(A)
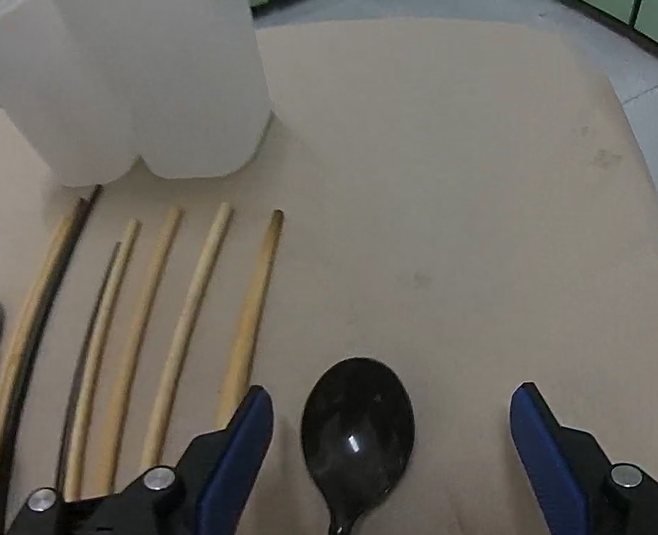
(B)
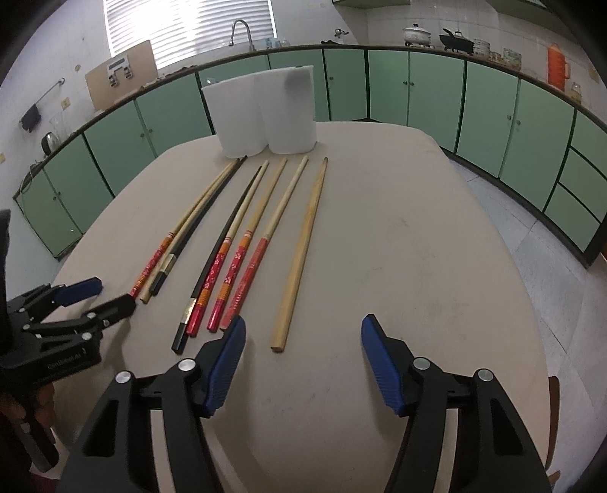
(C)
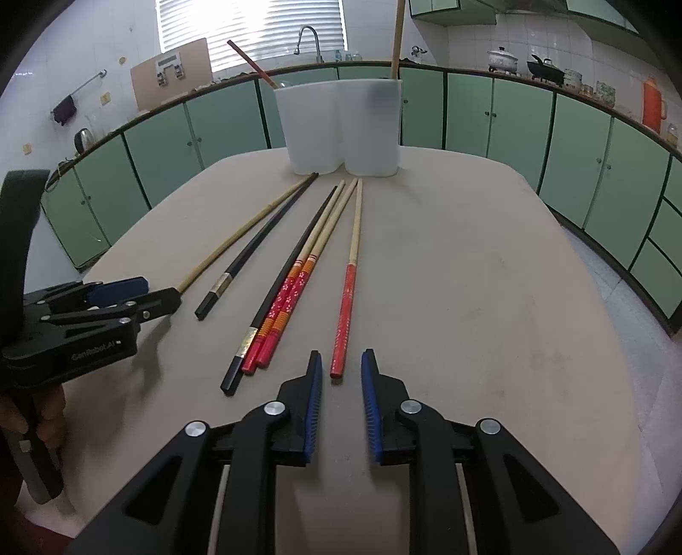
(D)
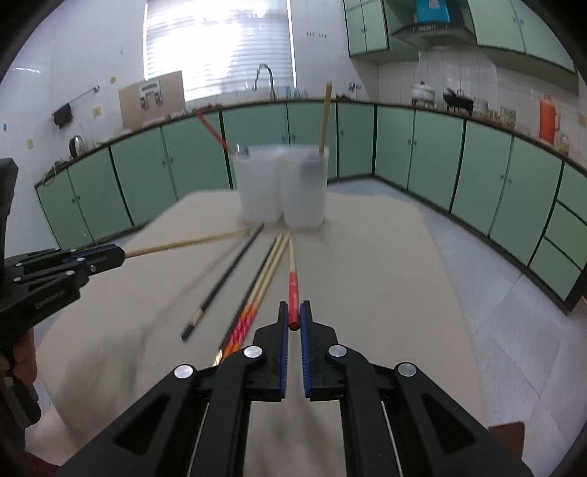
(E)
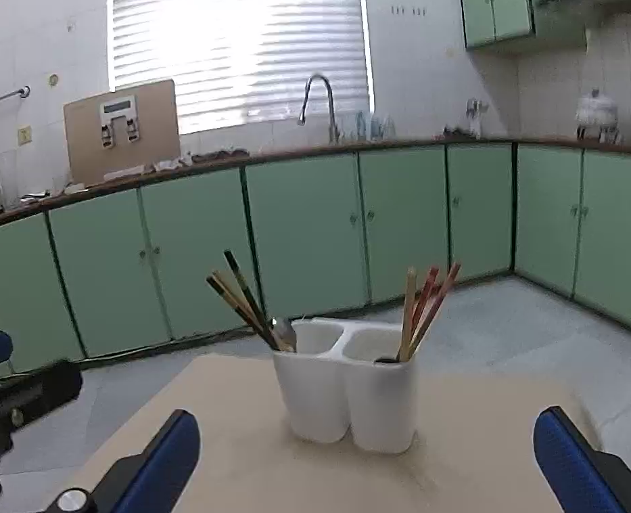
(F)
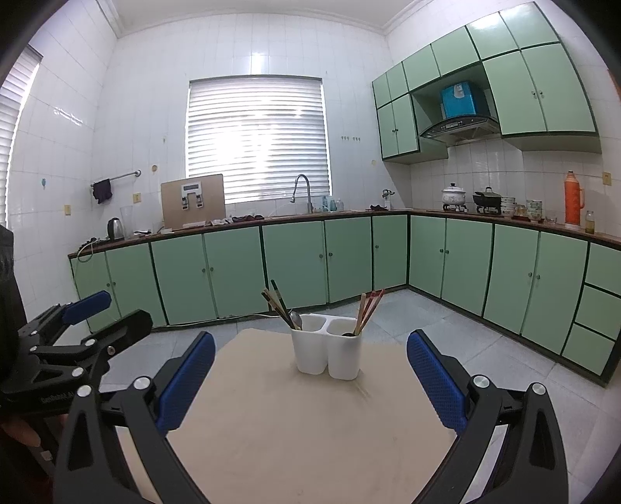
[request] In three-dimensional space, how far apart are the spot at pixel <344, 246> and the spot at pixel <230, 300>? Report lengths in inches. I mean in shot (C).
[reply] 3.6 inches.
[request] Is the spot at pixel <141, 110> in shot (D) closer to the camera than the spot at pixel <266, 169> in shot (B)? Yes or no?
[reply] No.
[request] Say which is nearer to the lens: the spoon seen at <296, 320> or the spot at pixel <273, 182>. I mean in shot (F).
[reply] The spoon seen at <296, 320>.
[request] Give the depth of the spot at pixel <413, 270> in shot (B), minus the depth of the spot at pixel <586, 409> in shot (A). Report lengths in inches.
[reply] 1.0 inches.
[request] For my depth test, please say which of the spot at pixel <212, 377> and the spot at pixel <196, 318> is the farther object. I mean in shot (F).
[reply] The spot at pixel <196, 318>.
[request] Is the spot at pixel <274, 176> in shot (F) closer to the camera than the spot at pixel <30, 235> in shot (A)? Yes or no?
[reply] No.
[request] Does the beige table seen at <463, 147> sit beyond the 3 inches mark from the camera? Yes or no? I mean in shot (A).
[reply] Yes.
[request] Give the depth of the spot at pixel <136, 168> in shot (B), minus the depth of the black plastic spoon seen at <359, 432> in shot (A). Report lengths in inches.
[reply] 43.2 inches.
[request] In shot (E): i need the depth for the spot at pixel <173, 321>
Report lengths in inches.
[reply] 67.9 inches.
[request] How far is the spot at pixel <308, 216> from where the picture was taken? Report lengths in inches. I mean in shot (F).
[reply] 70.6 inches.
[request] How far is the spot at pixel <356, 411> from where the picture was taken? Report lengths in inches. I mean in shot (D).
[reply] 1.9 inches.
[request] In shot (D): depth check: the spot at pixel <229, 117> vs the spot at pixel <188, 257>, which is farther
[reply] The spot at pixel <229, 117>.
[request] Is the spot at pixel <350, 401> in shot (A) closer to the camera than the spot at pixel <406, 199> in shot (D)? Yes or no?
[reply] Yes.
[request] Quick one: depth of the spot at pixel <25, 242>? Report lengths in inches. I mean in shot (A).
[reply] 8.6 inches.
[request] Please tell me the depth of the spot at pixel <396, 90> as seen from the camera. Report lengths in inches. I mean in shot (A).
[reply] 8.8 inches.
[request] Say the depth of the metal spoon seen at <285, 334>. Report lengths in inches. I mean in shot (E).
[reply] 17.3 inches.
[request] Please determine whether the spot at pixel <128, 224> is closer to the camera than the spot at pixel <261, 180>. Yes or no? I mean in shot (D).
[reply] No.
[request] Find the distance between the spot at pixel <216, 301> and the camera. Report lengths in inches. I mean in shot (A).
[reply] 6.7 inches.
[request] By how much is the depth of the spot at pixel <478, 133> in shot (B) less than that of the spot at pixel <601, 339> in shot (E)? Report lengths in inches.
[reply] 16.1 inches.
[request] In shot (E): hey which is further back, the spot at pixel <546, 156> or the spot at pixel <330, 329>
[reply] The spot at pixel <546, 156>.
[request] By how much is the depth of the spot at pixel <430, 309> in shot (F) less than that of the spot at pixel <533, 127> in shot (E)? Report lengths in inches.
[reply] 25.0 inches.
